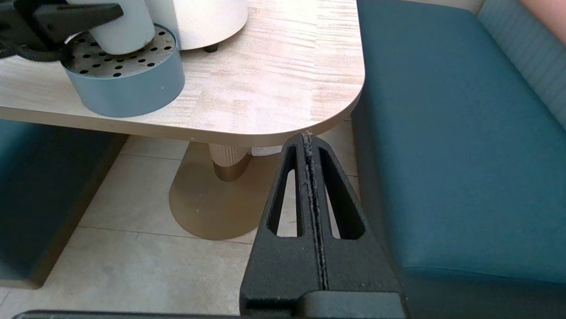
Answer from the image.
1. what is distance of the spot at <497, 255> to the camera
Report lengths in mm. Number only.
580
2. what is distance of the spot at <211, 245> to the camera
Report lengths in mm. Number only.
1011
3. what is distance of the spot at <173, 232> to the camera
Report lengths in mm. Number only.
1029
